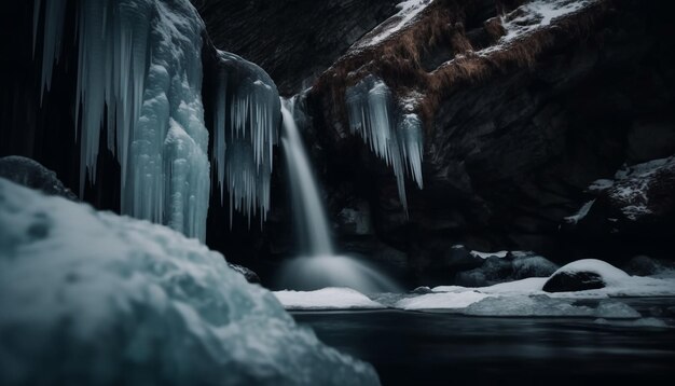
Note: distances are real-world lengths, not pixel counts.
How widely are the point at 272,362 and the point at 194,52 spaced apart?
783cm

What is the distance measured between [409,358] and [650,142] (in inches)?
666

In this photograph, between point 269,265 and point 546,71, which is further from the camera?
point 269,265

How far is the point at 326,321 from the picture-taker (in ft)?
19.2

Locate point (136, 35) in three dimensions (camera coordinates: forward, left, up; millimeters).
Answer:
(6277, 3373, 2650)

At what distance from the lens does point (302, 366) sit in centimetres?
153

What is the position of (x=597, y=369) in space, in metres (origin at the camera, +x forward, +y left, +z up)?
(2.52, -1.76, -1.19)

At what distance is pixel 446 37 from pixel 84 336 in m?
14.2

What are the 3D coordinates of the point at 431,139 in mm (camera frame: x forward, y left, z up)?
(12570, -3169, 1793)

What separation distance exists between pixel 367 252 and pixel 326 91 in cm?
672

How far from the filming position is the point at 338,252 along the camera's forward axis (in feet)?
50.0

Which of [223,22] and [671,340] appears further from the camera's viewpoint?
[223,22]

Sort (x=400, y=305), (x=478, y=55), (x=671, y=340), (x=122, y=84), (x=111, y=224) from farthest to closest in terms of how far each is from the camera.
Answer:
1. (x=478, y=55)
2. (x=400, y=305)
3. (x=122, y=84)
4. (x=671, y=340)
5. (x=111, y=224)

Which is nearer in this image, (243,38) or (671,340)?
(671,340)

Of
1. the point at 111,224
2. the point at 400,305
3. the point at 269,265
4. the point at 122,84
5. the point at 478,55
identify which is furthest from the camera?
the point at 269,265

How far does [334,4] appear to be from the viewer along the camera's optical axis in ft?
58.5

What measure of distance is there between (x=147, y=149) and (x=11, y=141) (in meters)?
2.60

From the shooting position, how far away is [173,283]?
152cm

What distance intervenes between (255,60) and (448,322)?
15739 millimetres

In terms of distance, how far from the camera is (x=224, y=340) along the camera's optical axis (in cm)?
143

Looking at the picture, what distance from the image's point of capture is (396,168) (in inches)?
478

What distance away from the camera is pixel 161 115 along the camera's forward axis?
6.44m

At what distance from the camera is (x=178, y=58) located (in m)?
7.24
